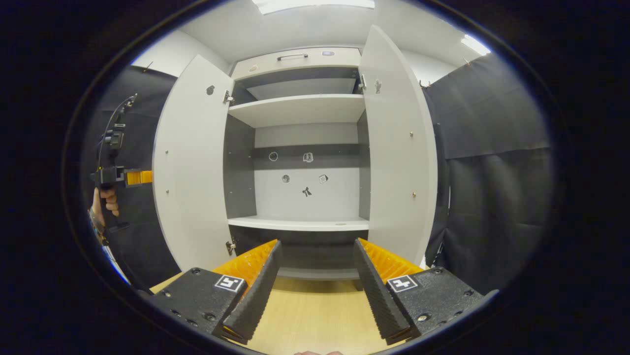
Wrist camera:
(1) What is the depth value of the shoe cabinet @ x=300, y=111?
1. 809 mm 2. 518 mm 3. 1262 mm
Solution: 2
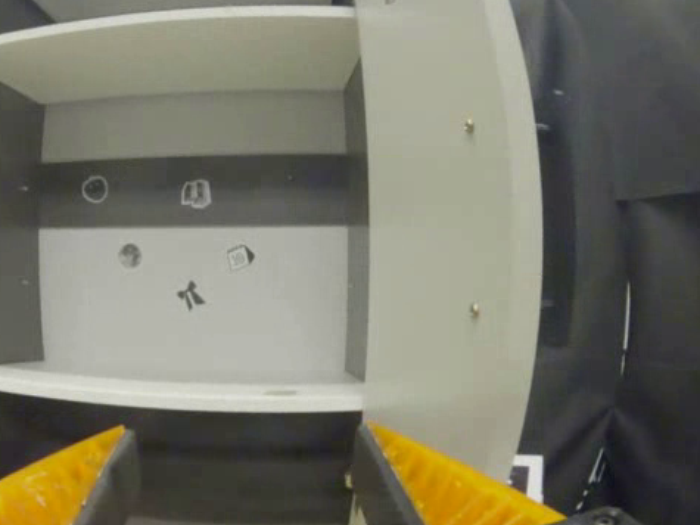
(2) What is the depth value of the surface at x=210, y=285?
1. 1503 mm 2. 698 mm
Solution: 2
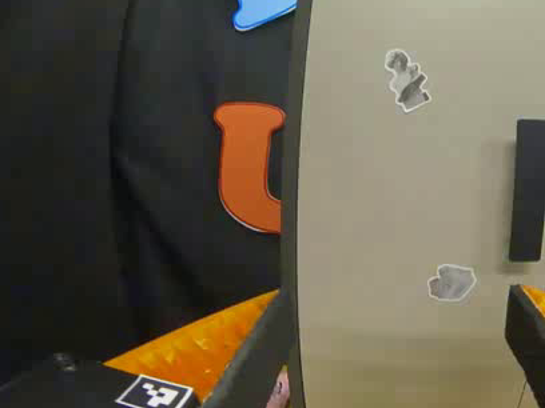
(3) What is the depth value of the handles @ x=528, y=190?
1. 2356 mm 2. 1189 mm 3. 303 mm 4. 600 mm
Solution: 3
